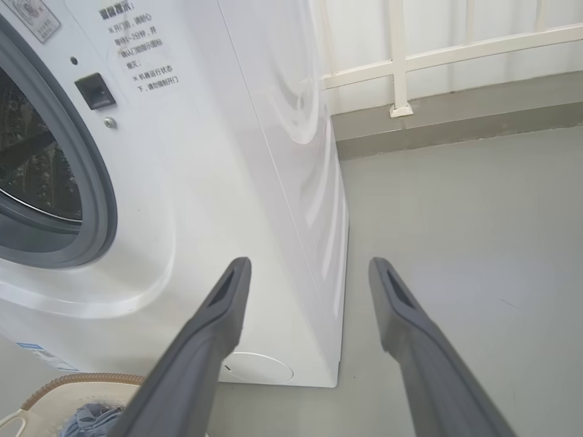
depth from camera for point 66,78
Options: 14 cm | 21 cm
21 cm

depth from camera for point 159,63
Options: 4 cm | 17 cm | 8 cm | 35 cm
17 cm

depth from camera for point 530,27
Options: 153 cm | 77 cm | 39 cm | 20 cm
77 cm

depth from camera for point 325,349
Options: 37 cm | 26 cm | 13 cm | 18 cm
37 cm

depth from camera for point 310,357
Options: 36 cm | 22 cm
36 cm

